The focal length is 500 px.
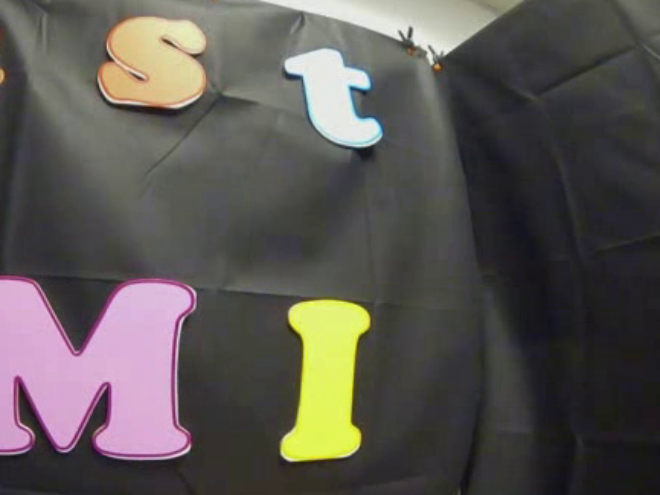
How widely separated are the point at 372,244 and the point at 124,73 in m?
0.634

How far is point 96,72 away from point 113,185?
30.8cm

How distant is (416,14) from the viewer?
2.854 m

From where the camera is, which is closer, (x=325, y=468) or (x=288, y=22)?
(x=325, y=468)

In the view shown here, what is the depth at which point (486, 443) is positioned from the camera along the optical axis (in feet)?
3.129

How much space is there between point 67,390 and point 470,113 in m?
1.294

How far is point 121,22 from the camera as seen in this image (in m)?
0.944

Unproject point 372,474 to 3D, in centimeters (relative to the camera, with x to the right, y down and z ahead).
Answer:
(11.3, 46.8, 84.8)

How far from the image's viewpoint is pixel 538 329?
0.999m

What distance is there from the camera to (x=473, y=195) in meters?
1.259

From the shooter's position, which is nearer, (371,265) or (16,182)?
(16,182)

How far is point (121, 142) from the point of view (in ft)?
2.675

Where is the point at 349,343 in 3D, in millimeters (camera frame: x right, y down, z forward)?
(41, 194, 893)

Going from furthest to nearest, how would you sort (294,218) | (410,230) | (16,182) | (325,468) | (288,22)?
(288,22), (410,230), (294,218), (325,468), (16,182)

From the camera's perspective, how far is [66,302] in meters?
0.669

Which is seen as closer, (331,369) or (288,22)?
(331,369)

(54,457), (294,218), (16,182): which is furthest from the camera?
(294,218)

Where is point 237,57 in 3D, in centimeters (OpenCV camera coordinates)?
(-17.7, -50.7, 106.9)

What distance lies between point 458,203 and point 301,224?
499mm

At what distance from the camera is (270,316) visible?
0.830 m

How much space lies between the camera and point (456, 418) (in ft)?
3.192

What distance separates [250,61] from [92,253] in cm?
66.3

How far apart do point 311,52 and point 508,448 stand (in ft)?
3.740
